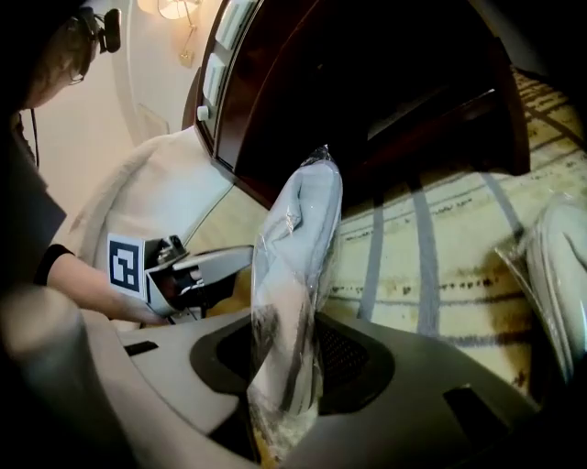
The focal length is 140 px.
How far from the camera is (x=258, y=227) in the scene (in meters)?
0.381

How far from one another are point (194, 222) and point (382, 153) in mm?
403

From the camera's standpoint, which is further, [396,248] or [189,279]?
[396,248]

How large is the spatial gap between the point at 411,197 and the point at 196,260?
1.165 ft

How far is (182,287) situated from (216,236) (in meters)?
0.200

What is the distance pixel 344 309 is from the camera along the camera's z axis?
0.685ft

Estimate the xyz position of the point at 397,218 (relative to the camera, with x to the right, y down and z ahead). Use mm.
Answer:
(189, -34, 215)

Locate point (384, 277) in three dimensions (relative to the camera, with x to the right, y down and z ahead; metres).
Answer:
(0.138, 0.060, 0.182)

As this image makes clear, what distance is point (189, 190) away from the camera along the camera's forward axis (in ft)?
0.997

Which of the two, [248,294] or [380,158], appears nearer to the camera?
[380,158]

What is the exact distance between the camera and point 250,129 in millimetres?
202

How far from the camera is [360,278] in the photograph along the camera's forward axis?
0.217 m

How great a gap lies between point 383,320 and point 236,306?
30.6cm

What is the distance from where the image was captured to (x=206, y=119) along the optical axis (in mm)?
216

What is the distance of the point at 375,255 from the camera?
219 millimetres

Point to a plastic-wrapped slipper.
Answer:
(301, 229)

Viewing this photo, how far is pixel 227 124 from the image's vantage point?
0.654 feet

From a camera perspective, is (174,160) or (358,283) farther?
(174,160)
